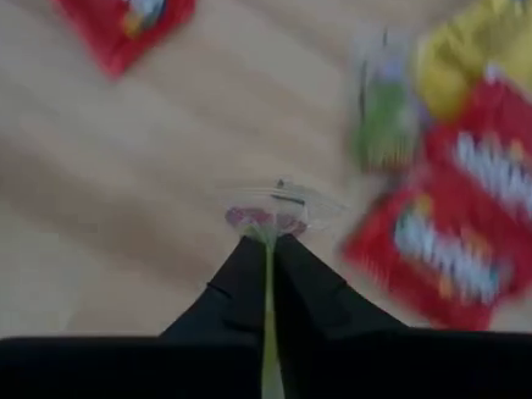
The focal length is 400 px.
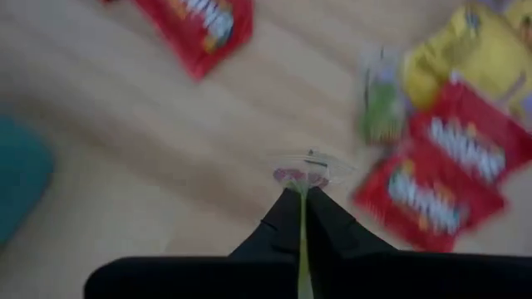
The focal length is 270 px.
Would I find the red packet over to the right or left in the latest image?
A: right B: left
A

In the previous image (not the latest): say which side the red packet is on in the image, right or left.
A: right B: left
A

